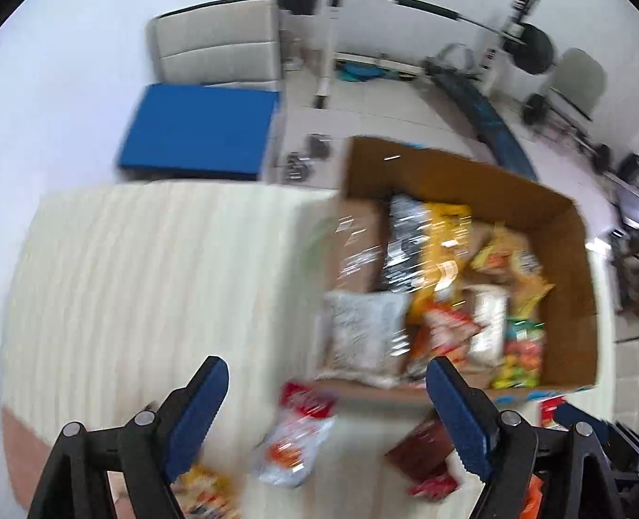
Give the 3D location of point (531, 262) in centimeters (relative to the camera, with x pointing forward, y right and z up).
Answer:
(29.3, 27.0, 0.1)

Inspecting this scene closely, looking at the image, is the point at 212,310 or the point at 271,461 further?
the point at 212,310

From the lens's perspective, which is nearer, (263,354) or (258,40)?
(263,354)

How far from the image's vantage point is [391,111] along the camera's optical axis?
1454mm

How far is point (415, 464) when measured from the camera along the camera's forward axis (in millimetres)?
257

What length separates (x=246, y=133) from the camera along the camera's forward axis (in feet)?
2.27

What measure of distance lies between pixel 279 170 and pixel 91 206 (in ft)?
3.08

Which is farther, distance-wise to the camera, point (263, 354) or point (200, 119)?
point (200, 119)

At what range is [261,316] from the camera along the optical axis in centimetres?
32.0

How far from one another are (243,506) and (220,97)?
35.25 inches

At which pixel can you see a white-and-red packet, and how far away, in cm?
(296, 439), 26.9 cm

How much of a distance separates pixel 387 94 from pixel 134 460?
1.88 m

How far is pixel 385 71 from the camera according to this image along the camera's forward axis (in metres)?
1.55

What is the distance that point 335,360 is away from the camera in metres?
0.28

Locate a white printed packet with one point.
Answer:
[361, 336]

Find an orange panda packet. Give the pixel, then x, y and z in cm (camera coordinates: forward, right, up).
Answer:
[446,332], at (26.4, 12.9, -7.2)

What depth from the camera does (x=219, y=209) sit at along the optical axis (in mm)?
372

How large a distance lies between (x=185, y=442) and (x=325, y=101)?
5.502ft

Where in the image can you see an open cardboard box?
[577,290]

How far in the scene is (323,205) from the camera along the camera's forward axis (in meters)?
0.38

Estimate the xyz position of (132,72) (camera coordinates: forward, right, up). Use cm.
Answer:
(54.0, -51.7, 53.1)

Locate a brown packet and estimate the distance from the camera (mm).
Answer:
(422, 449), 264 mm
